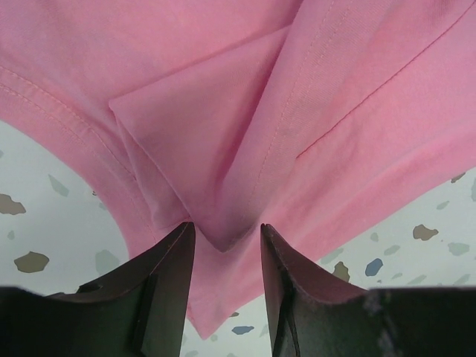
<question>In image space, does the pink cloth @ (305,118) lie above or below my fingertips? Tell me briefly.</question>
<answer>In the frame, the pink cloth @ (305,118) is above the fingertips.</answer>
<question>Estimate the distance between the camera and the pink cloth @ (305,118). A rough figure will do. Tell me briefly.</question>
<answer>Somewhere near 14 centimetres.</answer>
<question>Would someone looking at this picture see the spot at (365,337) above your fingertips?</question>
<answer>No.</answer>
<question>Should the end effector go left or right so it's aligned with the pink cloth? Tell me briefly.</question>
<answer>I'm going with right.</answer>
